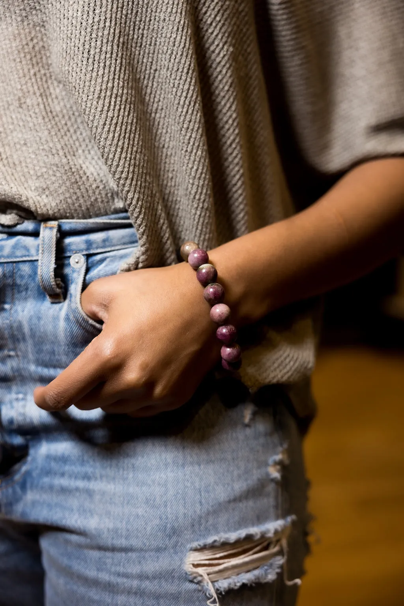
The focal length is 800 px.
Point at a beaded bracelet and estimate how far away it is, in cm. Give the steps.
Position in the image: (215, 302)
Endpoints: (192, 242), (238, 369)
Apparent size = √((238 - 192)² + (369 - 242)²) = 135 px
Real size ≈ 7.8 cm
Depth = focal length · real size / apparent size = 800 · 7.8 / 135 = 46.2 cm
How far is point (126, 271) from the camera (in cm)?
47.2
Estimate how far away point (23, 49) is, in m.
0.458
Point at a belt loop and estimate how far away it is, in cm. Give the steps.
Position in the image: (49, 262)
Endpoints: (46, 221), (52, 302)
Apparent size = √((52 - 46)² + (302 - 221)²) = 81 px
Real size ≈ 4.8 cm
Depth = focal length · real size / apparent size = 800 · 4.8 / 81 = 47.4 cm
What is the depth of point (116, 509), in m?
0.480
